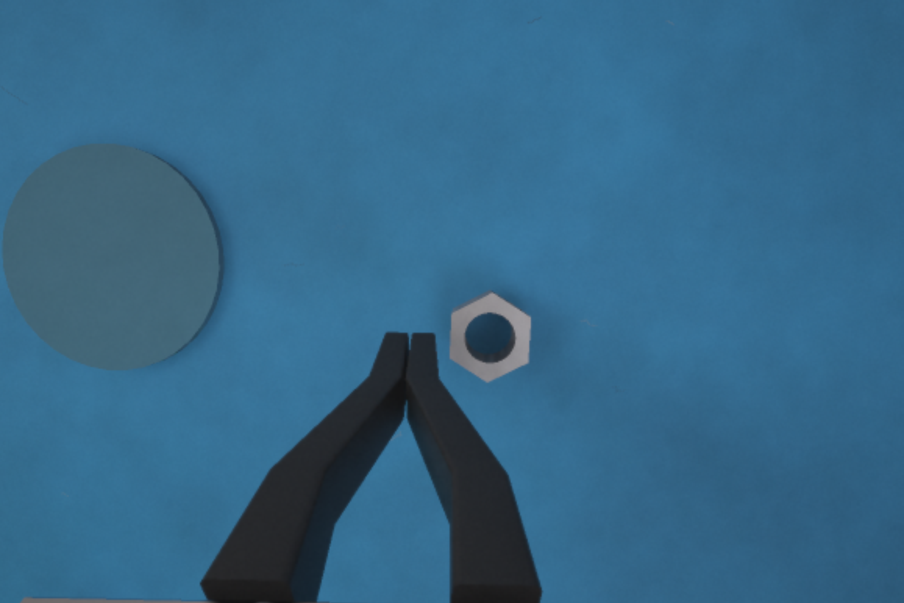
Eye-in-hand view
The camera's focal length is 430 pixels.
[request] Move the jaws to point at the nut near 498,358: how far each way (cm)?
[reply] Right by 3.5 cm, down by 1.5 cm
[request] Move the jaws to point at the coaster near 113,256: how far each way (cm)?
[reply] Left by 13.7 cm, up by 1.7 cm
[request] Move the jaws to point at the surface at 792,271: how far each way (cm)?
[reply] Right by 15.9 cm, up by 1.6 cm
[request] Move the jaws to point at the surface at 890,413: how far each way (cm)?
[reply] Right by 20.4 cm, down by 3.9 cm
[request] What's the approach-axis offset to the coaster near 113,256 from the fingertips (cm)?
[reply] 4.9 cm
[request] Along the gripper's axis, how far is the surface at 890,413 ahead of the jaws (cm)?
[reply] 1.3 cm
